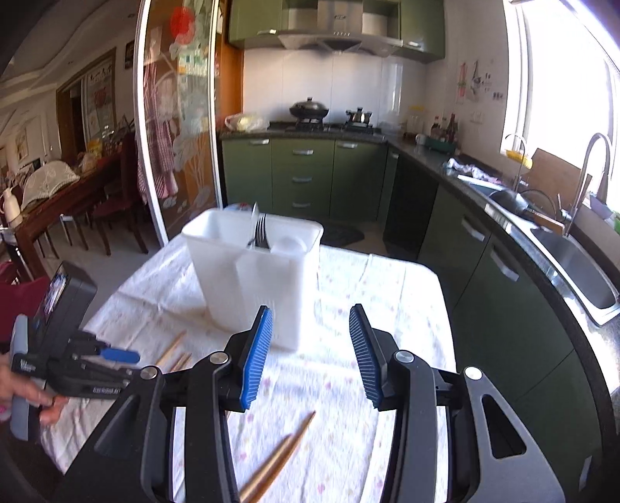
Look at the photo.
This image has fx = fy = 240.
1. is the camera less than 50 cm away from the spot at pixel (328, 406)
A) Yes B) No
A)
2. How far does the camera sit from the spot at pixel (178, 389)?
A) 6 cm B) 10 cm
A)
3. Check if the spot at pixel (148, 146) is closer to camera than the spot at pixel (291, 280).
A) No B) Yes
A)
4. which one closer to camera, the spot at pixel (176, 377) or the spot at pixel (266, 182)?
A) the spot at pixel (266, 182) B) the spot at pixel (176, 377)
B)
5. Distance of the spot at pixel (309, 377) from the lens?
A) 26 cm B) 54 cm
A)
